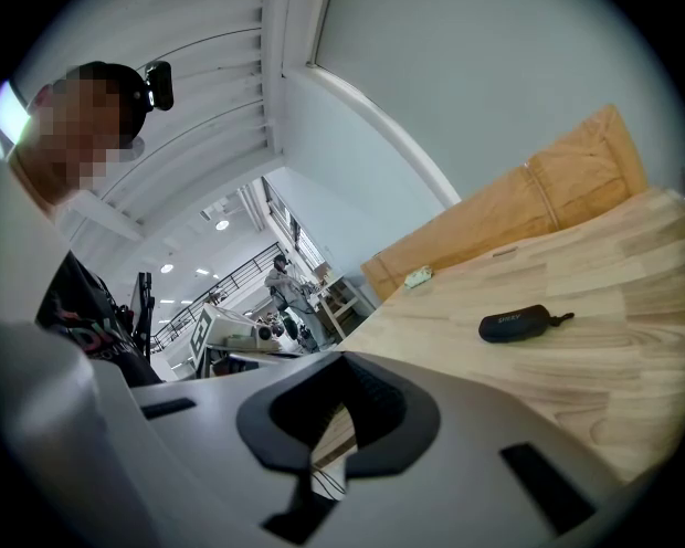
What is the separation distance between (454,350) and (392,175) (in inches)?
37.27

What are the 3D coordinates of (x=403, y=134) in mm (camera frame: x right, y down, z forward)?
(372, -838, 783)

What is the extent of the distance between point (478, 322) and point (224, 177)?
242.3cm

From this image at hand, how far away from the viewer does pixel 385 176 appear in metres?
0.933

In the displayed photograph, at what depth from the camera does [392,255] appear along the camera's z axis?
1278mm

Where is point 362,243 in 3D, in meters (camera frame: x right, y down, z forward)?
(0.207, -0.308, 1.654)

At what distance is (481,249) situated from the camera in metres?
0.661

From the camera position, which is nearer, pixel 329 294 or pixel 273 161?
pixel 273 161

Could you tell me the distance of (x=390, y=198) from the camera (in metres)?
1.016

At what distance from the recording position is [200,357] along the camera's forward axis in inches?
5.75

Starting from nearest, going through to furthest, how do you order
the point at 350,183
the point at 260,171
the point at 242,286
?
1. the point at 350,183
2. the point at 260,171
3. the point at 242,286

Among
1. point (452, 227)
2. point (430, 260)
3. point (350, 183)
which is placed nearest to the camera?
point (452, 227)

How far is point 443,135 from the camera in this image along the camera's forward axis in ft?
2.069

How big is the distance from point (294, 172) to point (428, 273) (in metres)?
1.910

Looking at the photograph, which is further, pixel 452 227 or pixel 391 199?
pixel 391 199

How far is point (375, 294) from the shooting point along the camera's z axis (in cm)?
190.4

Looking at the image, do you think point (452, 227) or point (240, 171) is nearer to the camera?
point (452, 227)

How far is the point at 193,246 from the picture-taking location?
394.8 cm

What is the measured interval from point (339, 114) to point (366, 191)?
22.65 inches

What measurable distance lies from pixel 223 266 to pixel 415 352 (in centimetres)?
534.7

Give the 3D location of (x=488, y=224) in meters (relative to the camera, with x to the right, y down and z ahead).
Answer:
(0.644, -0.211, 0.574)

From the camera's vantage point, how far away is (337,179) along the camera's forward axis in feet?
4.349

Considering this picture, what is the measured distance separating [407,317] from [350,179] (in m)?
1.084
